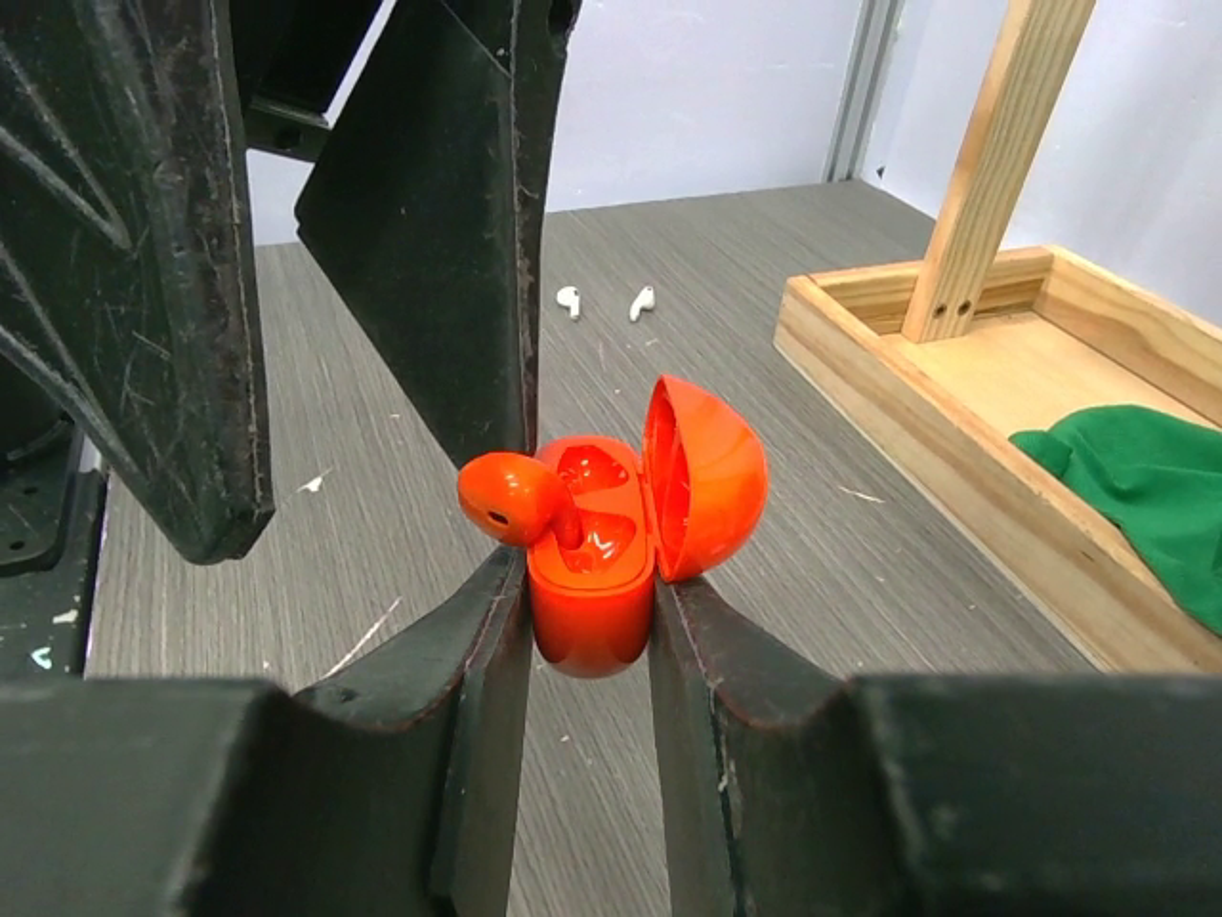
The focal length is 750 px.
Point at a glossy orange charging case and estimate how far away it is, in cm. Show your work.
Position in the image: (673, 507)
Edges: (529, 574), (761, 449)
Size in pixels = sqrt((761 - 529)^2 + (574 - 449)^2) = 264 px
Physical size: about 4.1 cm
Distance from the camera = focal length * physical size / size in pixels = 750 * 4.1 / 264 = 11.6 cm
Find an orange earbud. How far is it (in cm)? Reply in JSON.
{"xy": [510, 495], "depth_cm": 11.4}
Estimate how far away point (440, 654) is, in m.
0.089
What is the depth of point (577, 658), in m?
0.118
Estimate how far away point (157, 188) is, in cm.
7.7
